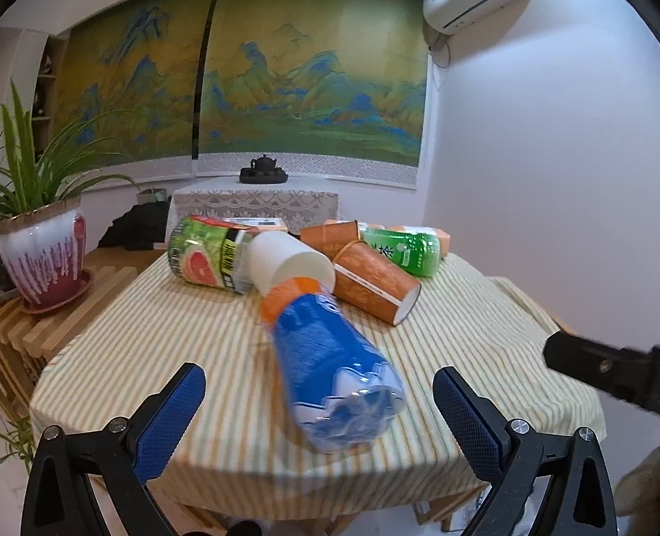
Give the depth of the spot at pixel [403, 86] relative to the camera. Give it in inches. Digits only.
59.3
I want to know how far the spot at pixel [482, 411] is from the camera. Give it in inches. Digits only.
2.8
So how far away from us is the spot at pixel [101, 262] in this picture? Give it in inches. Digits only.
42.2
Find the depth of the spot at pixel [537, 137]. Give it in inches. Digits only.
30.4
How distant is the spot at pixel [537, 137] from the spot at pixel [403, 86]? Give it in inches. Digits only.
41.5
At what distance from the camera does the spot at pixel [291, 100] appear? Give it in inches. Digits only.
59.3
